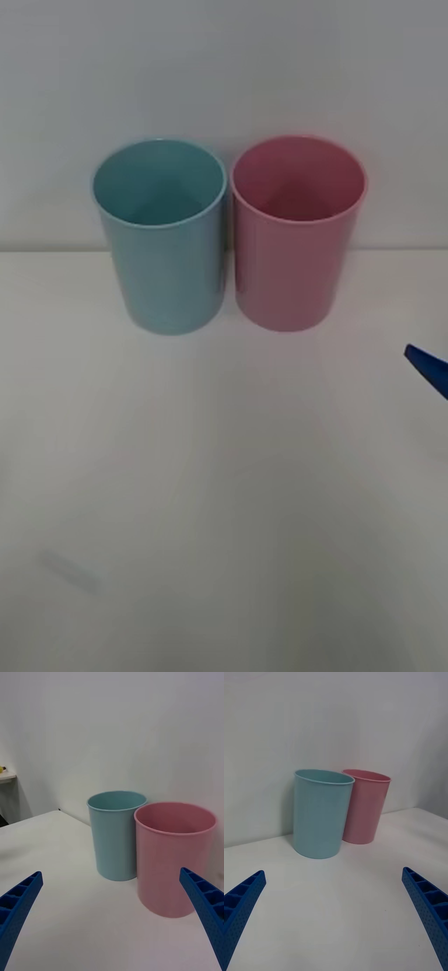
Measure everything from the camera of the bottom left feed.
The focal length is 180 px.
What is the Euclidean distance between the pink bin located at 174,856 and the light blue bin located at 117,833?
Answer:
About 158 millimetres.
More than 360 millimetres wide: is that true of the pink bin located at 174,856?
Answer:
No.
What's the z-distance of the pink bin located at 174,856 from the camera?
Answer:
About 340 millimetres.
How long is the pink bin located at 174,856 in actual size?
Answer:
About 267 millimetres.
